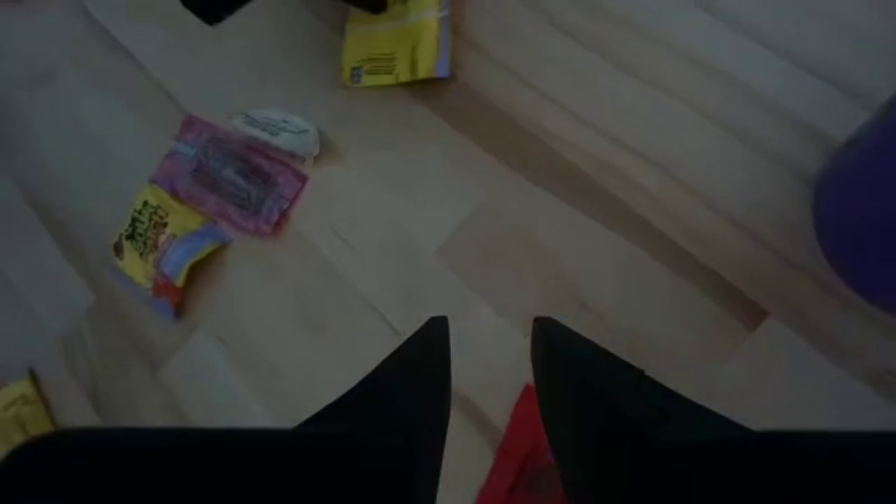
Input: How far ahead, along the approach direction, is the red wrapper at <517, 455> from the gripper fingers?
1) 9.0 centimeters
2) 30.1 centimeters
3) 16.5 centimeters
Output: 1
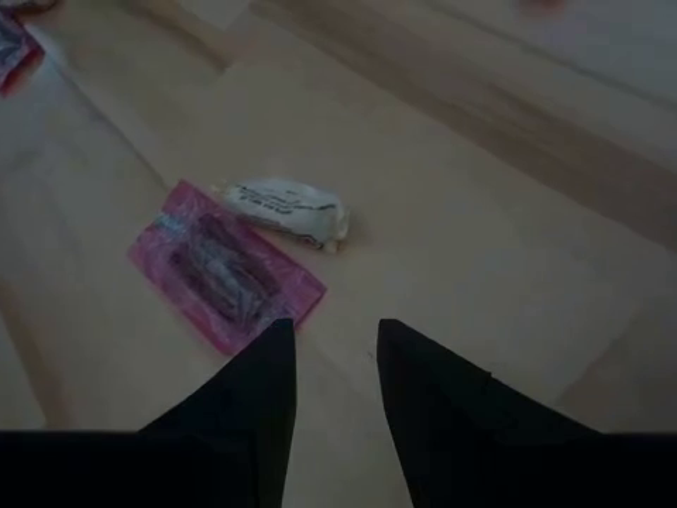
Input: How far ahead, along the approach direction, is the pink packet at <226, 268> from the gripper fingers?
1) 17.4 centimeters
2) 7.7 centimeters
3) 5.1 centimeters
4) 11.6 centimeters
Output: 4
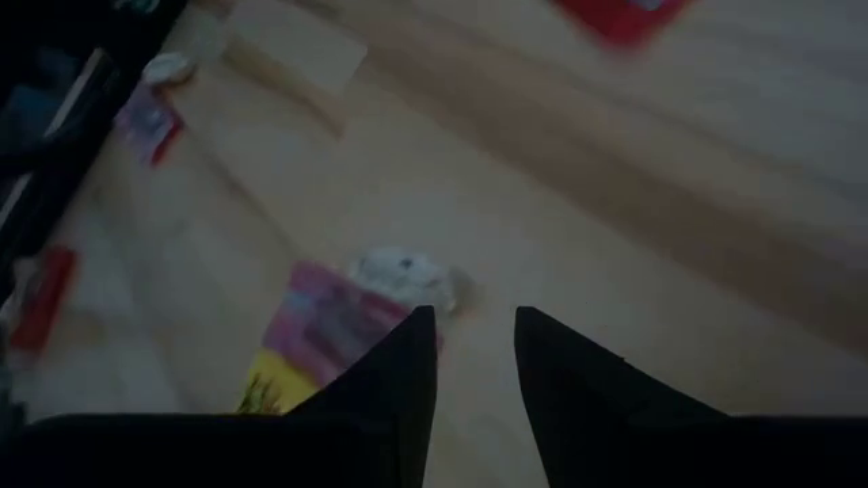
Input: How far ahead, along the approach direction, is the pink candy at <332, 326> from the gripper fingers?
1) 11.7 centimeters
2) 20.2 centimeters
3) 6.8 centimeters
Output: 1
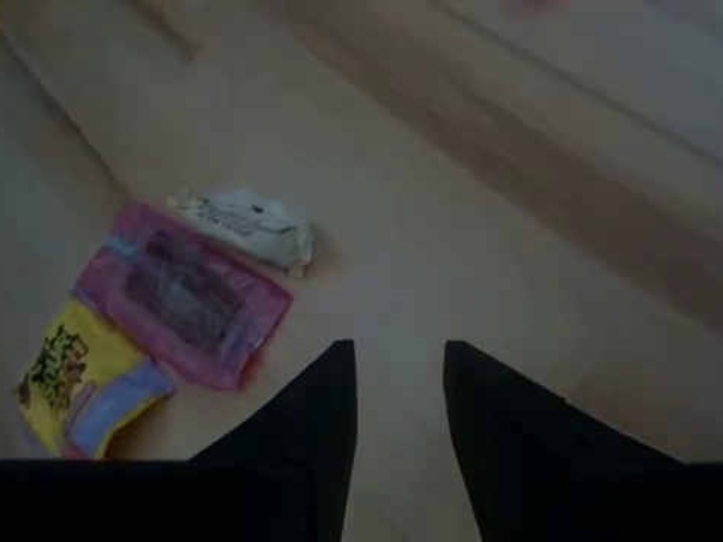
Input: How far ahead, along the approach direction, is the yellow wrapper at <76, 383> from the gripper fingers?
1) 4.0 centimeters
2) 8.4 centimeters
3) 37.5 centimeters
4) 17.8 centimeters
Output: 2
